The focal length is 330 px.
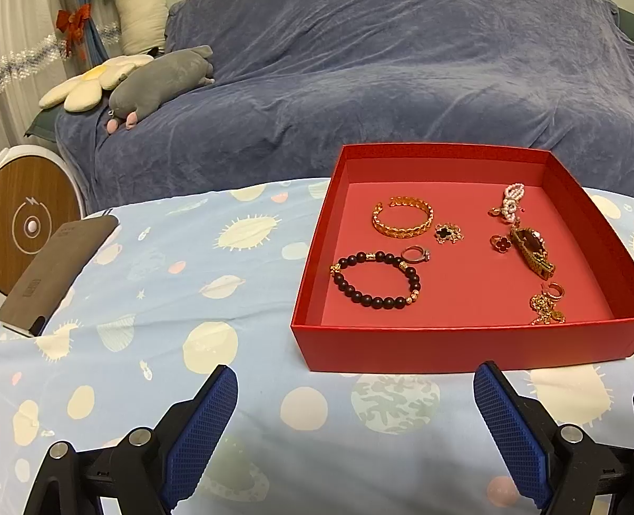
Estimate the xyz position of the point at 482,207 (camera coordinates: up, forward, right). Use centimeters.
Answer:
(5.4, 30.1, 16.7)

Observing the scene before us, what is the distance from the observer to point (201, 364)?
0.219 m

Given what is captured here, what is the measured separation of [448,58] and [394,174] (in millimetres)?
823

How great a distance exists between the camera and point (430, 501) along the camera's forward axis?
0.127 meters

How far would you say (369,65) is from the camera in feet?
2.939

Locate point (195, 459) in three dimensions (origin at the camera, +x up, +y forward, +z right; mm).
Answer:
(-51, 69, -33)

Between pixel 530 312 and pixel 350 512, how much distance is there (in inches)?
7.28

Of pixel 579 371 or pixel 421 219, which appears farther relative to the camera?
pixel 421 219

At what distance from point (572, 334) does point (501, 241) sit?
0.409 ft

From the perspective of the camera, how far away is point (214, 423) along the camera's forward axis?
84 millimetres

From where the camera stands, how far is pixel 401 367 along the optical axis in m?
0.182

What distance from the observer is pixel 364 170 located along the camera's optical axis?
0.357 meters

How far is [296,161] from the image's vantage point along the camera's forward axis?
0.799 metres

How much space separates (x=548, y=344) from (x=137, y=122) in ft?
3.786

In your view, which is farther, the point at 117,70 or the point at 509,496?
the point at 117,70

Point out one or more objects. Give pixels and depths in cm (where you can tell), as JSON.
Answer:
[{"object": "dark bead bracelet", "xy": [375, 279]}, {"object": "light blue planet-print cloth", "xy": [229, 296], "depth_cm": 26.3}, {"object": "shallow red box", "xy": [466, 346], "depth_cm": 15.9}, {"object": "gold watch", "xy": [532, 251], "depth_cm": 23.9}, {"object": "gold chain", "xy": [548, 307]}, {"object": "gold bangle", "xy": [403, 216]}]

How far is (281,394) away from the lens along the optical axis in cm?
19.3

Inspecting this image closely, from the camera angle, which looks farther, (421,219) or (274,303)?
(421,219)
